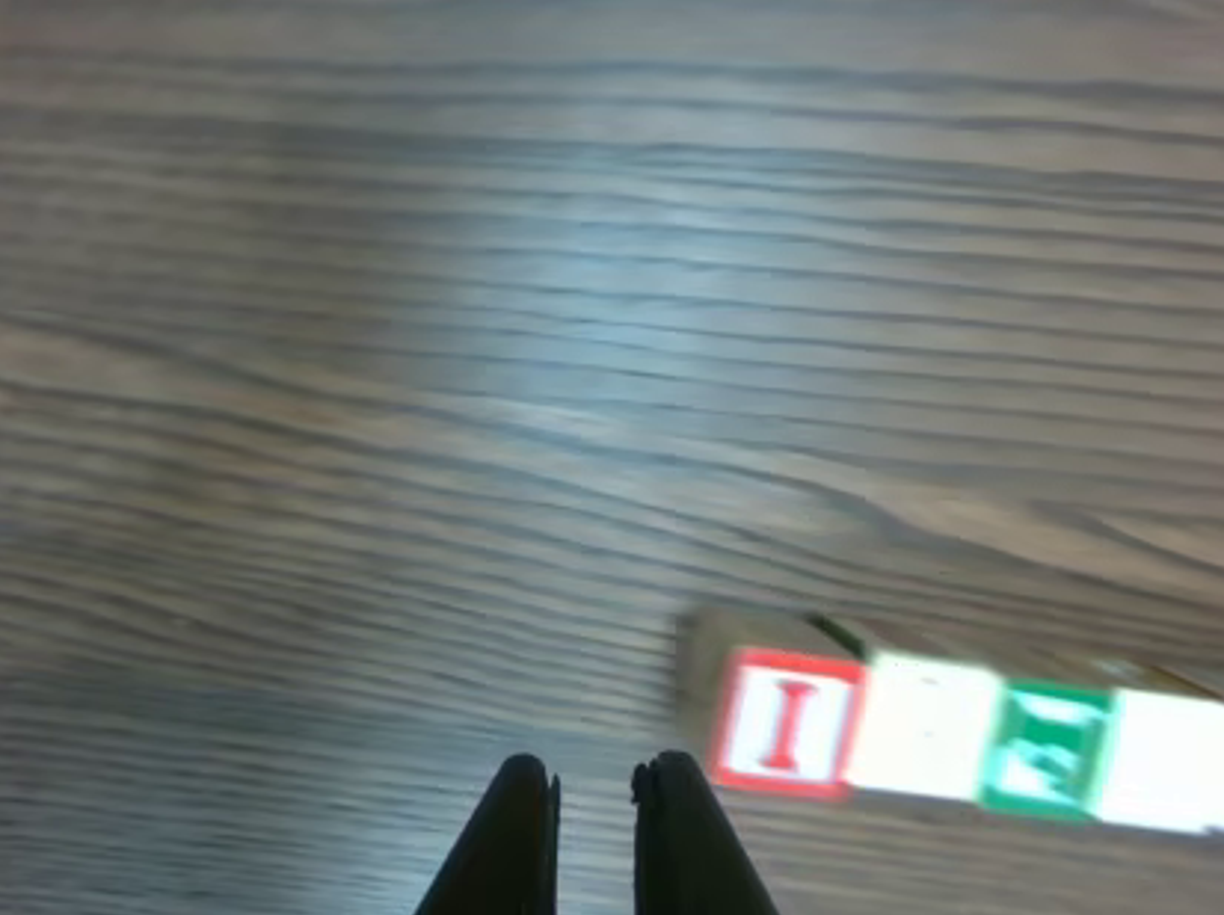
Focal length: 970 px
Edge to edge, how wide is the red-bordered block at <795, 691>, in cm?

Approximately 2.9 centimetres

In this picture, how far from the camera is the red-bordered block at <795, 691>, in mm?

Approximately 197 millimetres

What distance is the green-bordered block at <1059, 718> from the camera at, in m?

Approximately 0.208 metres

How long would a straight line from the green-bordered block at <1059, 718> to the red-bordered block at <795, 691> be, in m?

Approximately 0.061 metres

